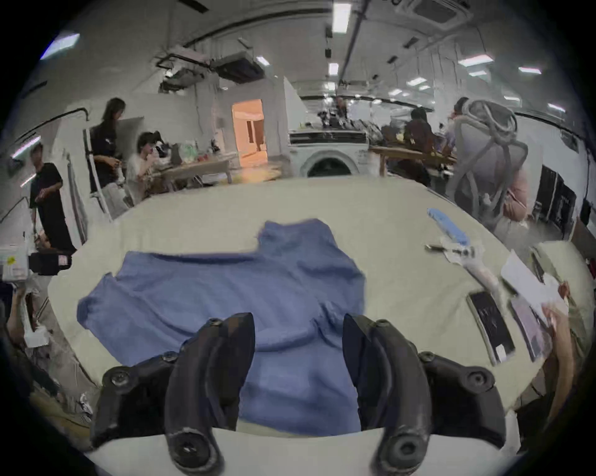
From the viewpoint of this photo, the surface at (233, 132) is 5.25 meters away.
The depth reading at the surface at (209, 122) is 4.53 meters.
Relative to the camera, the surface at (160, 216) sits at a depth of 0.67 meters.
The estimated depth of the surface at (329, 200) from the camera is 0.64 meters.
